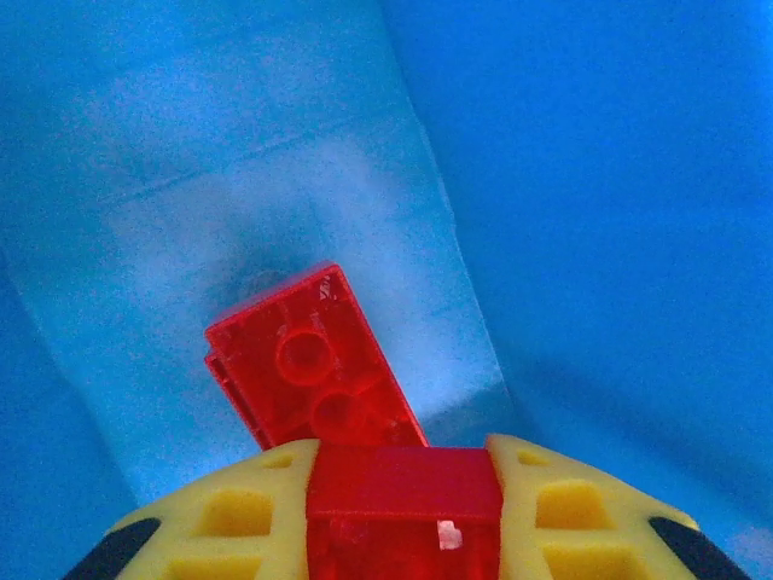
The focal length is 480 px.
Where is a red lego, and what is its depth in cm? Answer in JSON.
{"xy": [402, 485], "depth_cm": 7.2}
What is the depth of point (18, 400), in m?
0.12
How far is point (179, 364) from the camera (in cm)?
14.4
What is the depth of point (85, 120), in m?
0.13
